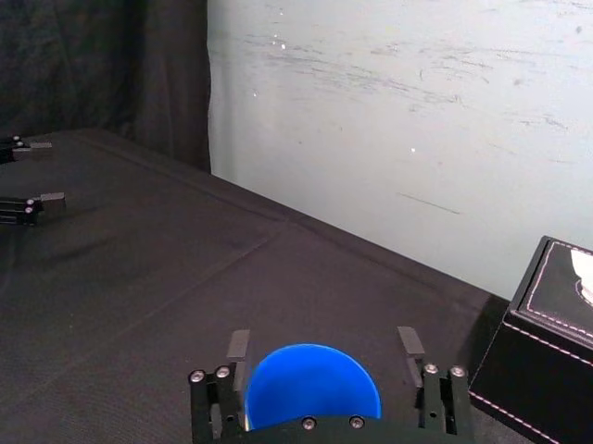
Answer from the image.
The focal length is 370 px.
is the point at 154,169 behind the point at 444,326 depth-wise Yes
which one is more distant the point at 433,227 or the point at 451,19 The point at 433,227
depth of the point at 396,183 Around 70.1 centimetres
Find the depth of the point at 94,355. Around 29.6 centimetres
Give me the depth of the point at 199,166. Around 84.5 centimetres
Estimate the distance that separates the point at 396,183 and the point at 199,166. Around 44.5 centimetres
